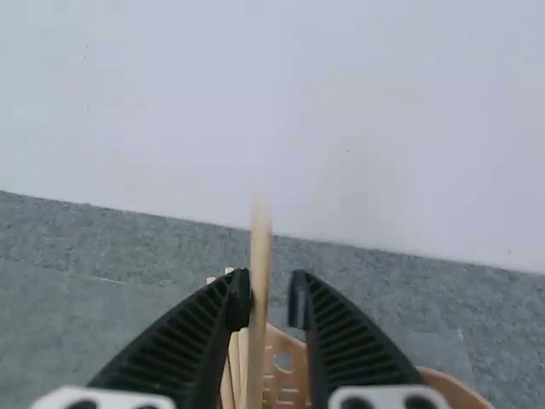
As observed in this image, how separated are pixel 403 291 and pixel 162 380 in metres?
0.39

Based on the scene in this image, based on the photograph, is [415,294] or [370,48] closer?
[370,48]

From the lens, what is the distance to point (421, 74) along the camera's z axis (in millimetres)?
346

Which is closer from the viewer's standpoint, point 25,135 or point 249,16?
point 249,16

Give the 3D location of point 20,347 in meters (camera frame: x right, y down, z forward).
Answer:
(-0.215, 0.117, 0.317)

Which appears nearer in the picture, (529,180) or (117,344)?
(117,344)

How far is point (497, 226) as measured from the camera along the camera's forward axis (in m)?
0.45

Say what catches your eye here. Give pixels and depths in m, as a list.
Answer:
- plain pale wall (358, 102): 0.367 m

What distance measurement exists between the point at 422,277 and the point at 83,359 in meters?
0.35

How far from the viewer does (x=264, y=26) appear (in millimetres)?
330

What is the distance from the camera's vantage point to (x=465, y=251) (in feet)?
1.57

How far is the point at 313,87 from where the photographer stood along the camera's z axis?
1.181 feet

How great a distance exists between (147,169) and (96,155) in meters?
0.06

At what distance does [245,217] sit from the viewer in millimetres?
465

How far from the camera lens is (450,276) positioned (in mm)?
455

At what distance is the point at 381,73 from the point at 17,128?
379mm

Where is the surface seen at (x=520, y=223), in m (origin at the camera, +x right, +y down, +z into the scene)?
(0.277, 0.021, 0.445)

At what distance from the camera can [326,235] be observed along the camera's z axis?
47.7 cm
